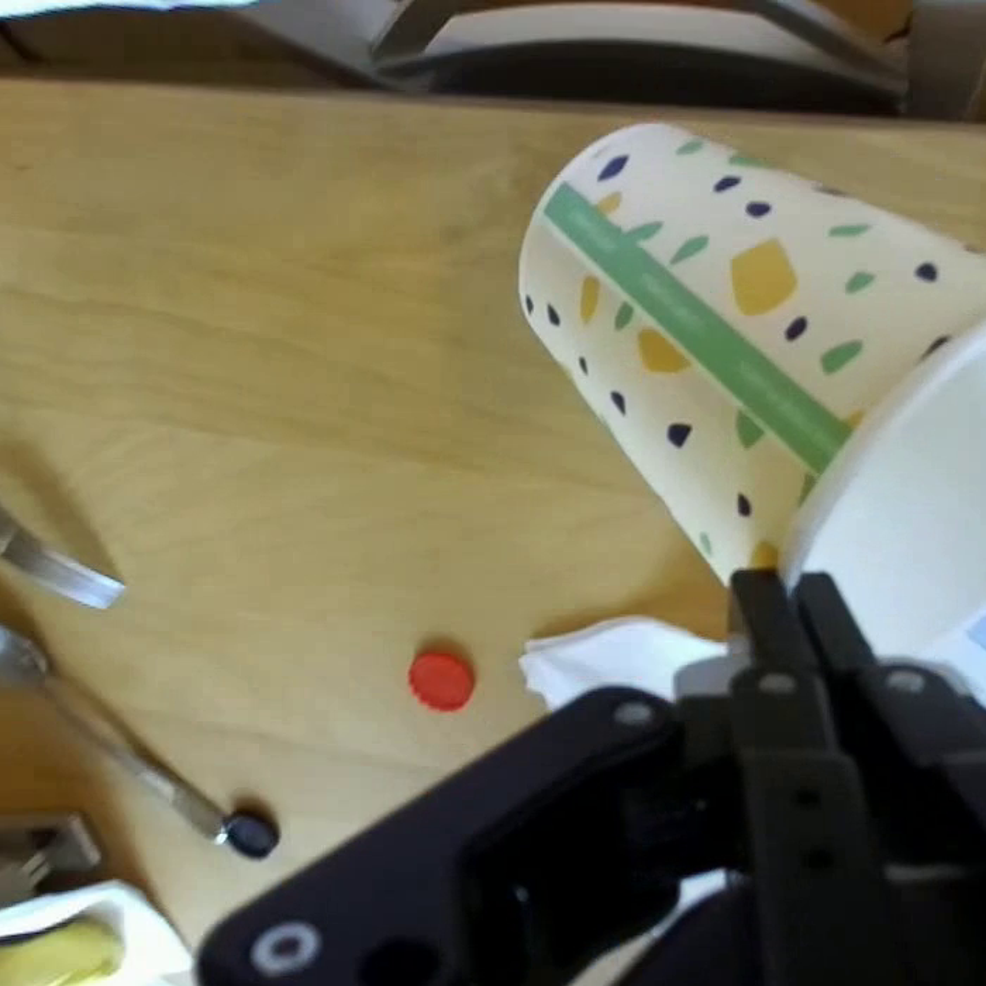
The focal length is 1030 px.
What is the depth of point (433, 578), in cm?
47.0
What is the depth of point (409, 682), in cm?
49.8
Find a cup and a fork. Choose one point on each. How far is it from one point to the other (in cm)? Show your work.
Cup: pixel (862, 396), depth ~ 15.3 cm
Fork: pixel (80, 582), depth ~ 52.7 cm
Offset across the image ~ 31.0 cm
Depth offset = 52.7 - 15.3 = 37.4 cm
Total distance = sqrt(offset across the image**2 + depth offset**2) = sqrt(31.0**2 + 37.4**2) = 48.6 cm
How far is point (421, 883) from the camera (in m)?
0.09
